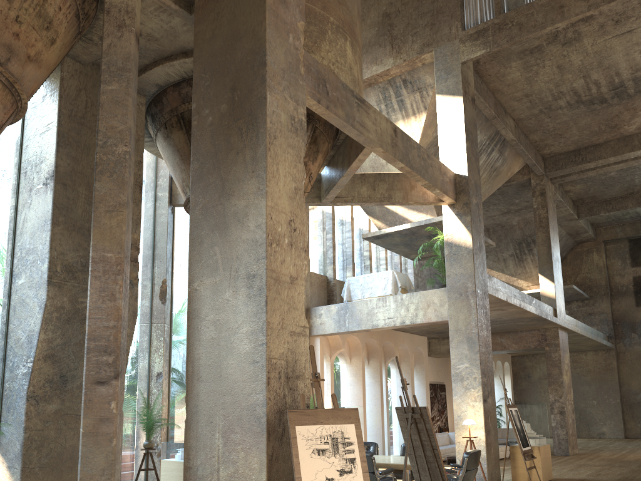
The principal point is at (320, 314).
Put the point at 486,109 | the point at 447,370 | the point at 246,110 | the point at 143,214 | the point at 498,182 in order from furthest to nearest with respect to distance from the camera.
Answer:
the point at 143,214, the point at 447,370, the point at 498,182, the point at 486,109, the point at 246,110

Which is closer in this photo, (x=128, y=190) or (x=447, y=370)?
(x=128, y=190)

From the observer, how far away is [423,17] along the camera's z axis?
12.5 metres

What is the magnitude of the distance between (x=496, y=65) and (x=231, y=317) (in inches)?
427

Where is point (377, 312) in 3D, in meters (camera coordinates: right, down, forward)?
(1.31, -0.05, 12.74)

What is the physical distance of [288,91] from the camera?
18.3 ft

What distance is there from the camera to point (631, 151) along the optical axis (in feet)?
53.4

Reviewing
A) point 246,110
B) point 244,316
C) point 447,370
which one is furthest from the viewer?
point 447,370

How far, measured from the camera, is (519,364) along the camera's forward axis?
86.6 ft

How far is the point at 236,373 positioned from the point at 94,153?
4525 mm

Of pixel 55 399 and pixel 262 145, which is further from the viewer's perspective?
pixel 55 399

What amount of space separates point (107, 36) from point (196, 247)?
246 cm

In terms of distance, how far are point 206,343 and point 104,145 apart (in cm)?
229

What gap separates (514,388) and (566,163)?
40.7ft

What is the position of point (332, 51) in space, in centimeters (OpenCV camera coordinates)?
(17, -396, 826)

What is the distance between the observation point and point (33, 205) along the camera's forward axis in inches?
293

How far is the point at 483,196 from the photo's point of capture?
1734 centimetres

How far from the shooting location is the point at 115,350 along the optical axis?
17.4ft

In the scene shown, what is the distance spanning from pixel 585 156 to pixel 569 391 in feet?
24.0

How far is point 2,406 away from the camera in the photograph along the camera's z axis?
7.27 m

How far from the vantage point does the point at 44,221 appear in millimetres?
7202

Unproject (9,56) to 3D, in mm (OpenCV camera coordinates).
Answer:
(-3103, -2578, 5481)

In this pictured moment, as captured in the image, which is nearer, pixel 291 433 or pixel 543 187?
pixel 291 433
